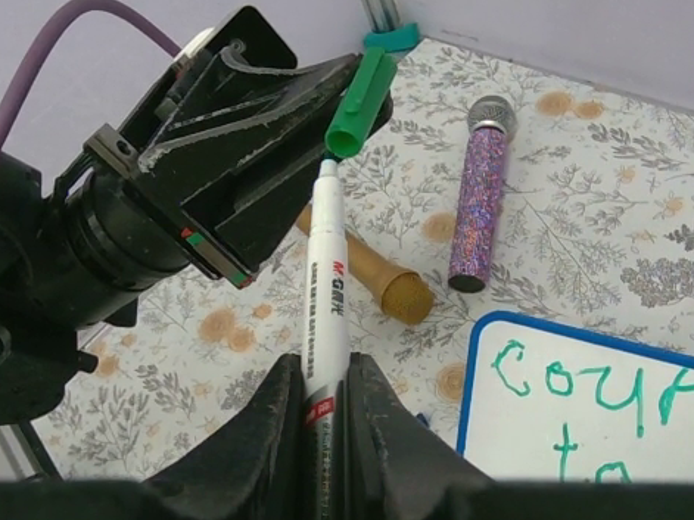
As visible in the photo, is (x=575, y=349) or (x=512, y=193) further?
(x=512, y=193)

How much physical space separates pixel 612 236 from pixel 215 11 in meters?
0.517

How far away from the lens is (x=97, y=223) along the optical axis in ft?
0.858

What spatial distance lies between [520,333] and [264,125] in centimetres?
23.8

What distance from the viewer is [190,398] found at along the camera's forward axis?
2.137 ft

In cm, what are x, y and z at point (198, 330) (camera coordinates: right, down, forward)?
(-16.7, 7.9, 70.6)

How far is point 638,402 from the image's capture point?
0.350 m

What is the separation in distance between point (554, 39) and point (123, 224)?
2.054ft

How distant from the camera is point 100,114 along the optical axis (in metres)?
0.729

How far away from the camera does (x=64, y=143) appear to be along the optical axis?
0.715 m

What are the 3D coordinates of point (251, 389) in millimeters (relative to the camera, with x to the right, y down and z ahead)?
(-97, 131, 633)

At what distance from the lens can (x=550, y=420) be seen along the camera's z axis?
1.250ft

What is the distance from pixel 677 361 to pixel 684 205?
310 mm

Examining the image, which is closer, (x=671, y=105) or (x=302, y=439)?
(x=302, y=439)

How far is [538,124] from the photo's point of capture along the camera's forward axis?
0.720 metres

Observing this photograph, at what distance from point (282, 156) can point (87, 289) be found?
0.129 metres

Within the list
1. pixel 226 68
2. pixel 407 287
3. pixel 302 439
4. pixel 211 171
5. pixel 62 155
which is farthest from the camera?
pixel 62 155

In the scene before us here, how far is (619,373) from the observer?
353 mm

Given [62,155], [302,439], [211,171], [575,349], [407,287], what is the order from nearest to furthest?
1. [302,439]
2. [211,171]
3. [575,349]
4. [407,287]
5. [62,155]

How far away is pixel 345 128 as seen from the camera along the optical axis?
0.585ft

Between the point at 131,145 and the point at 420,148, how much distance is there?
549 millimetres

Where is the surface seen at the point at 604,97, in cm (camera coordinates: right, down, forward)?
(28.1, -17.7, 71.1)

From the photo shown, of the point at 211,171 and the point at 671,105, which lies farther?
the point at 671,105
